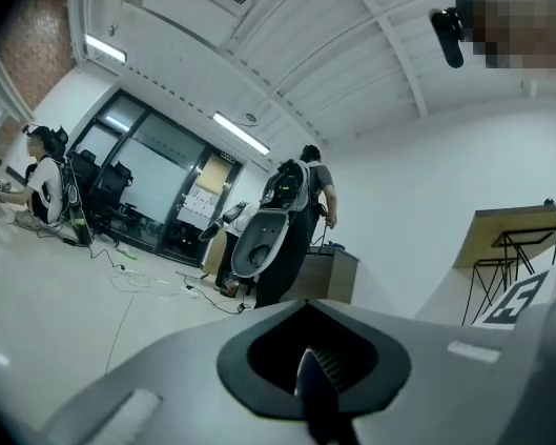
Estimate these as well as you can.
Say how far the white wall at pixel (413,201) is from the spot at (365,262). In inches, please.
32.8 in.
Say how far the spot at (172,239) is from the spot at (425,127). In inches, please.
174.0 in.
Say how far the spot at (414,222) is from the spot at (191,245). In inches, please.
139.0 in.
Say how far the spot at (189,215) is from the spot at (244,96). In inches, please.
94.3 in.
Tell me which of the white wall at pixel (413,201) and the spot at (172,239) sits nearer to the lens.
The white wall at pixel (413,201).
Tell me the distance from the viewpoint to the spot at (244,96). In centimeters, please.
234.5 cm.
